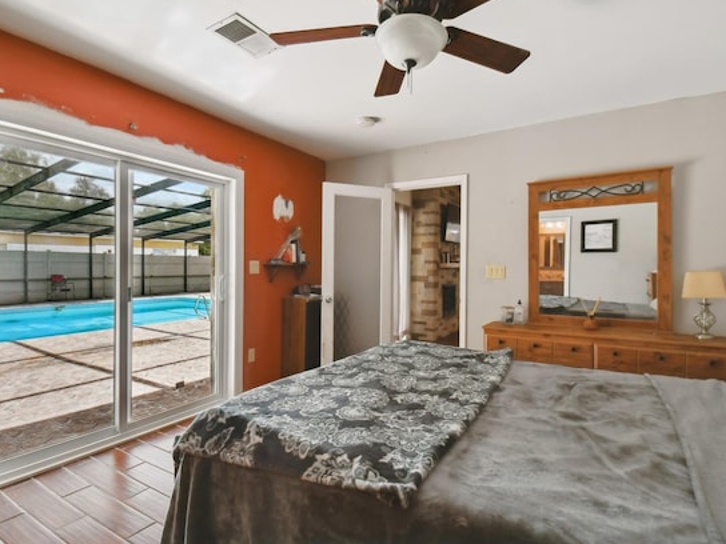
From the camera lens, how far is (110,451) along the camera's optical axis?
2.50 meters

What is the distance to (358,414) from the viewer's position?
4.35ft

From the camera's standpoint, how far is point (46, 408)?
289 cm

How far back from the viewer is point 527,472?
100 cm

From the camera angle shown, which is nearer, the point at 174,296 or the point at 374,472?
the point at 374,472

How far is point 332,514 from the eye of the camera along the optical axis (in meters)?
0.99

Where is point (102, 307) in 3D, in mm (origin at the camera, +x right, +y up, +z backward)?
(-1810, -244, -2652)

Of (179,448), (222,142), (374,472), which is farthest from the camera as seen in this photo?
(222,142)

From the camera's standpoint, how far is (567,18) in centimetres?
194

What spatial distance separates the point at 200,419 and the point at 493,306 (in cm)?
287

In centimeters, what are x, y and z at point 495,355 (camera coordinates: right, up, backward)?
(73, -46, -216)

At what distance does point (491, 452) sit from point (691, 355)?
7.43 feet

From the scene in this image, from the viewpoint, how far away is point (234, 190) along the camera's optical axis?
11.1 feet

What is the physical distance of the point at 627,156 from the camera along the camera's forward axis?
9.99ft

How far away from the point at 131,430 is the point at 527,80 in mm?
3605

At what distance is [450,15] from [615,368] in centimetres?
253

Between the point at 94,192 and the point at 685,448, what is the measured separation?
326 cm

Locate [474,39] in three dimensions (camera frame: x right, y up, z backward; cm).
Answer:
(46, 97, -161)

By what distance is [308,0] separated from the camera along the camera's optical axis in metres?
1.81

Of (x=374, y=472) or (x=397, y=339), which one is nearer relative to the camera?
(x=374, y=472)

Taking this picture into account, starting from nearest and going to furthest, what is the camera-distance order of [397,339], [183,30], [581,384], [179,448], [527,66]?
[179,448], [581,384], [183,30], [527,66], [397,339]

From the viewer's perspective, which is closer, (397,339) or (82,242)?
(82,242)

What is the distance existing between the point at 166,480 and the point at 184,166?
2.15m
